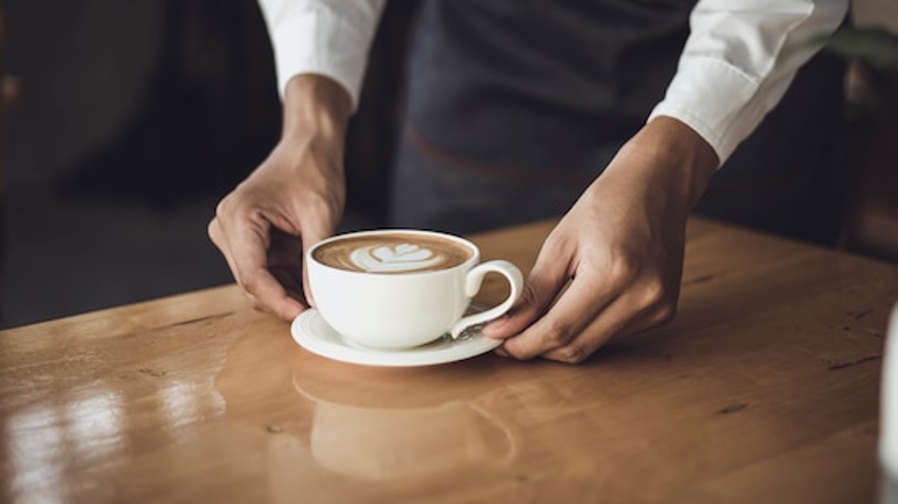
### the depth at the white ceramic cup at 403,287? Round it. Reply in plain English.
About 111 cm from the camera.

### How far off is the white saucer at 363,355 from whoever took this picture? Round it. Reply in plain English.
113 cm.

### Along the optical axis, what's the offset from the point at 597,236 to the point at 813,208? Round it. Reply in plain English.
Depth difference is 45 cm.

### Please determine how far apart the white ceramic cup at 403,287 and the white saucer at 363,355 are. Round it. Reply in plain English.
About 5 cm apart.

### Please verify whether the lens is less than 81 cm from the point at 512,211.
No.

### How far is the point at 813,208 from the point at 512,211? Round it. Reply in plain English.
Around 25 cm.

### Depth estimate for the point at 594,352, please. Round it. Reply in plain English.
119 cm from the camera.

